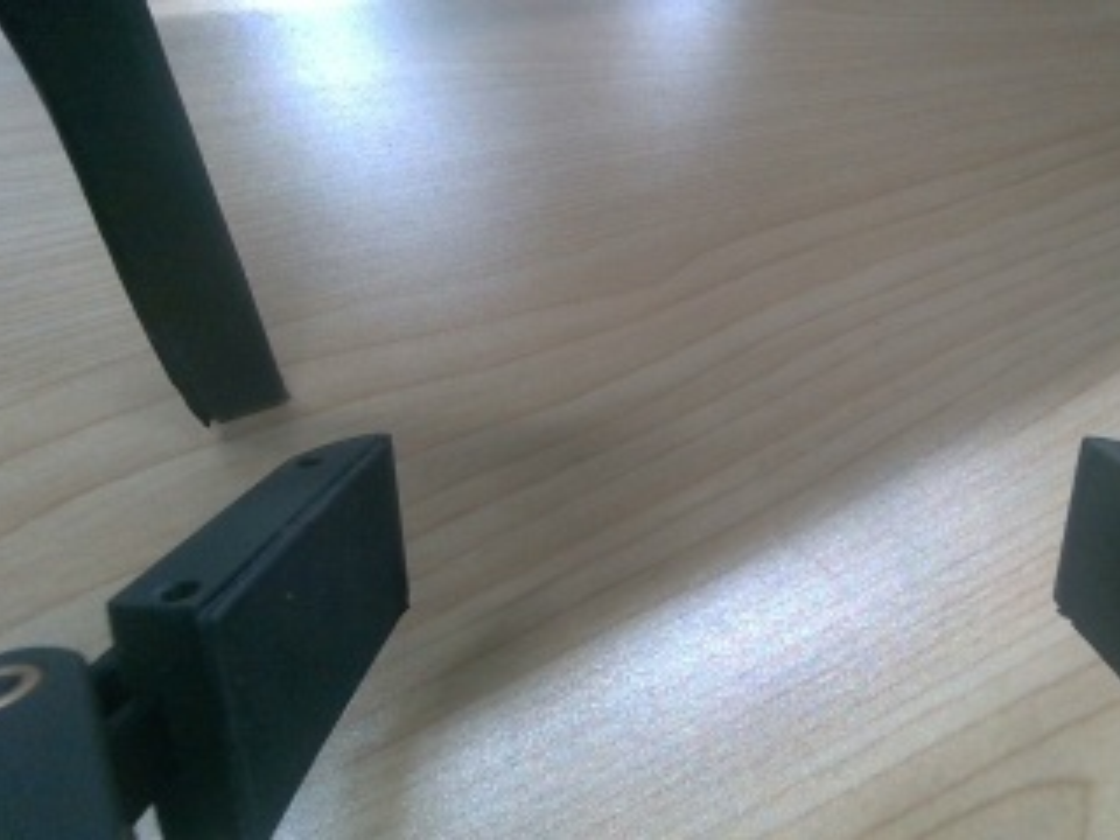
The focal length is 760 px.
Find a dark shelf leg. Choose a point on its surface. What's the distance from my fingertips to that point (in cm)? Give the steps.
Where the fingertips would meet: pixel (729, 470), depth ≈ 11.4 cm
Dark shelf leg: pixel (159, 225), depth ≈ 9.9 cm
Forward = object depth - fingertip depth = 9.9 - 11.4 = -1.5 cm
Right of the fingertips ≈ -7.6 cm
Down from the fingertips ≈ -3.3 cm
Distance = sqrt(forward^2 + right^2 + down^2) = sqrt((-1.5)^2 + (-7.6)^2 + (-3.3)^2) = 8.4 cm
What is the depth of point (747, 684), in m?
0.117
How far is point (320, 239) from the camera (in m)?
0.168
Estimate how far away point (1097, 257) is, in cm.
20.2
